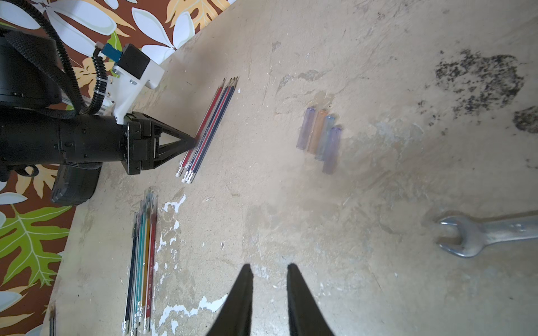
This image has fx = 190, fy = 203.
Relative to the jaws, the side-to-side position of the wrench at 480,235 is 0.145m to the right.
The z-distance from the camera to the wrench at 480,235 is 0.129m.
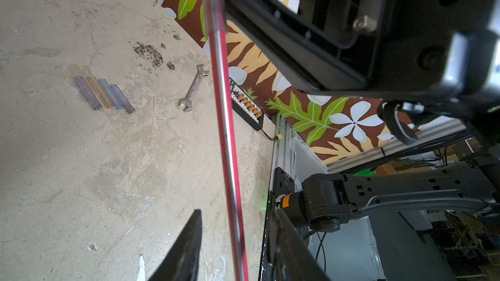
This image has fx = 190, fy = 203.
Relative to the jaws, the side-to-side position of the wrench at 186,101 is 0.102m to the left.
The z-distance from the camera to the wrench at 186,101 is 0.374m.
